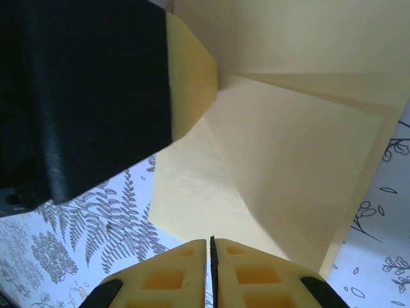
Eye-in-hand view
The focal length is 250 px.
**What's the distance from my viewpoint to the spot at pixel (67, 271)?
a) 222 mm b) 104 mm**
a

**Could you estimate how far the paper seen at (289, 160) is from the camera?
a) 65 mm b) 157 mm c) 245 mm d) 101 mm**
d

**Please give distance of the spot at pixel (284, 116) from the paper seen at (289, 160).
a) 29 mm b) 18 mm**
b

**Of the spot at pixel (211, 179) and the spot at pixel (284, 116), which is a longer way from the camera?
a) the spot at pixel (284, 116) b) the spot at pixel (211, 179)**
b

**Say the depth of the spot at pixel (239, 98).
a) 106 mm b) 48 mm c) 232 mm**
a

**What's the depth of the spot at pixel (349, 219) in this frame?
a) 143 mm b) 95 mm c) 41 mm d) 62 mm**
b

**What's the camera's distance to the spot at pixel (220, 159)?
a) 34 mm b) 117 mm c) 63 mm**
b

